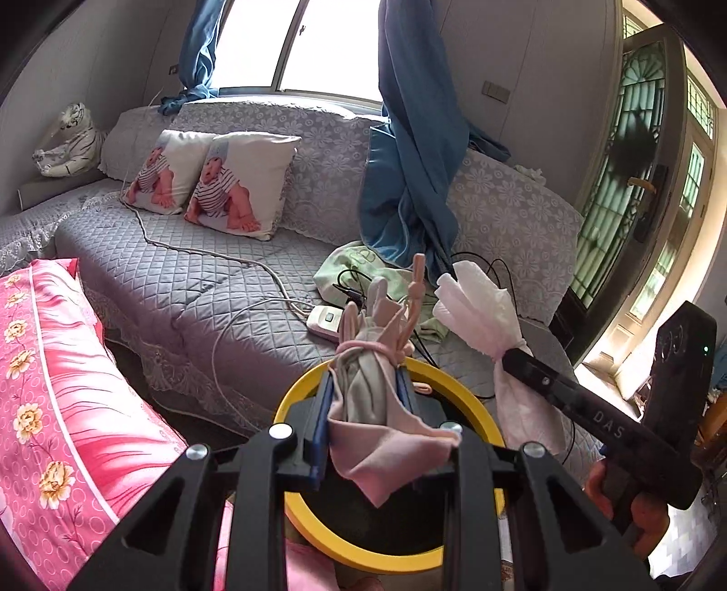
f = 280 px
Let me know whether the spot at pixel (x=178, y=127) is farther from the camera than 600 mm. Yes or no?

yes

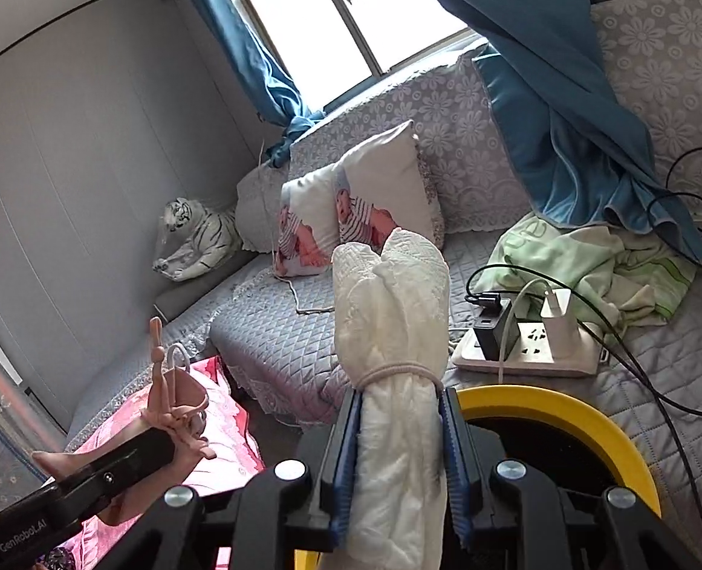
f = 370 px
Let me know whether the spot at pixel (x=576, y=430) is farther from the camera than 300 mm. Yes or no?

no

